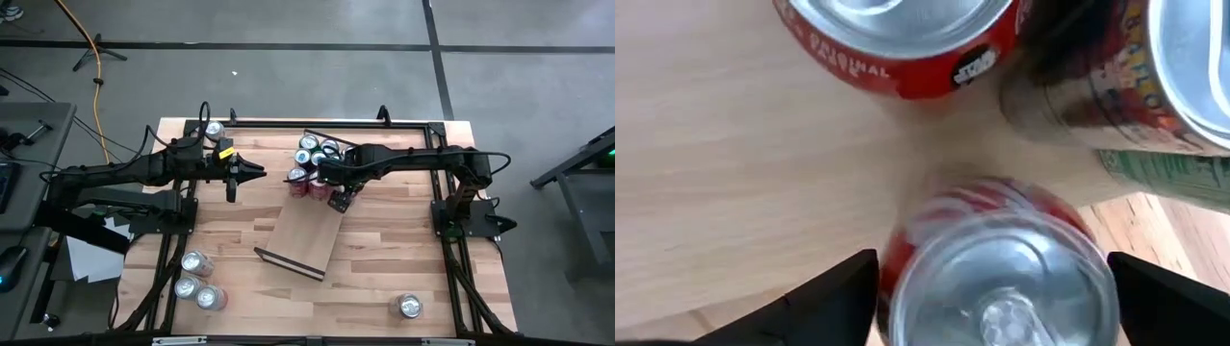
(1) How far left or right should I steer the arm to line up with the red can at (1000, 315)? Measure in centimeters. Leave out the unit. Use signs: + is right.
Solution: -0.3
